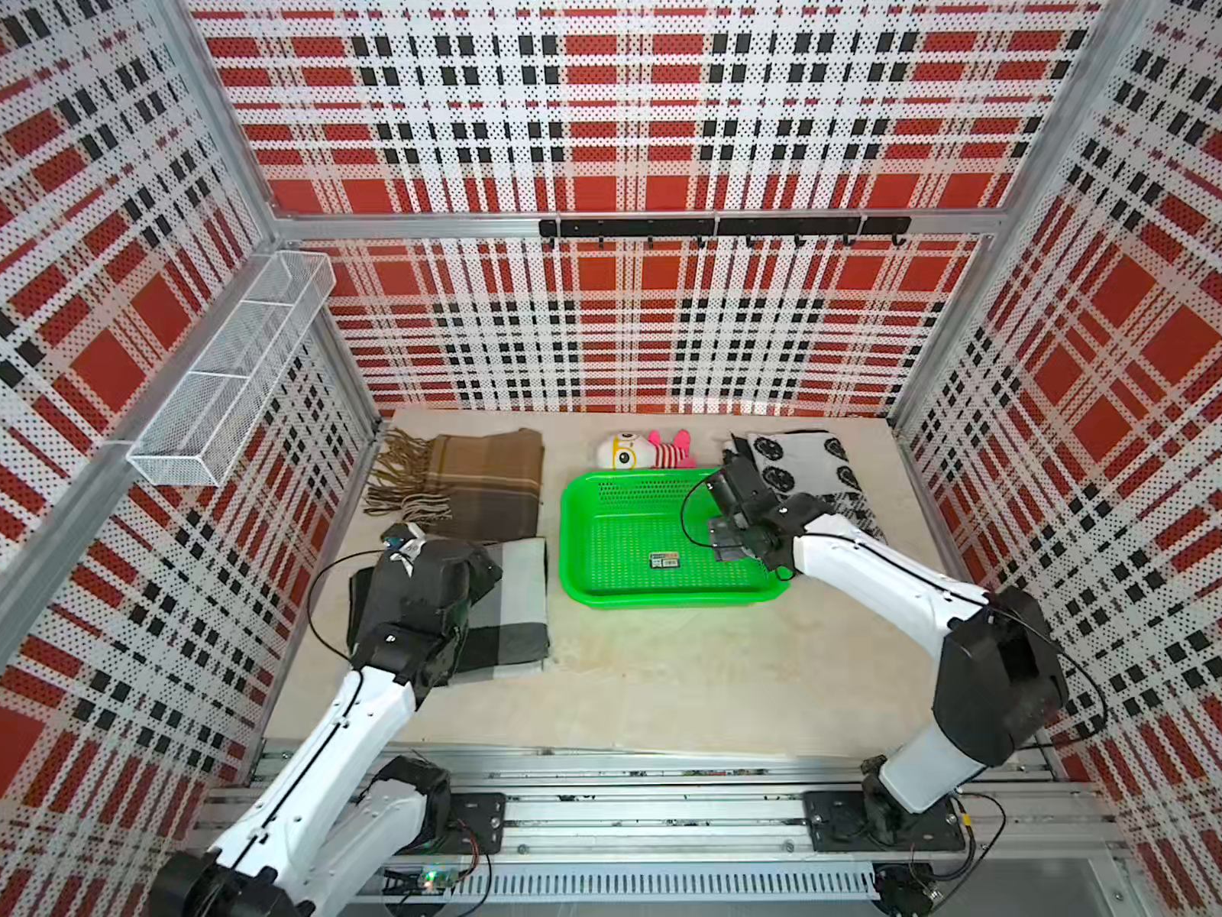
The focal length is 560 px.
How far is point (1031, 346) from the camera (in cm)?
89.3
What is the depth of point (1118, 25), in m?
0.713
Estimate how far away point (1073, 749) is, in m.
0.821
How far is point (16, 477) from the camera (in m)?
0.536
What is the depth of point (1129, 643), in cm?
72.4
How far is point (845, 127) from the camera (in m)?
0.822
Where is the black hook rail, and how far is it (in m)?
(696, 228), 0.903 m
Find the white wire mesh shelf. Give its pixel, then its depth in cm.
(182, 442), 69.0 cm
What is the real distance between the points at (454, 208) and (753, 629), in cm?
84.6
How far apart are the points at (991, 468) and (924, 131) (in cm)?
56.4
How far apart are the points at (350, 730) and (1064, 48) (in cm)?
118.7
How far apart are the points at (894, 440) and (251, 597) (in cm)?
126.7
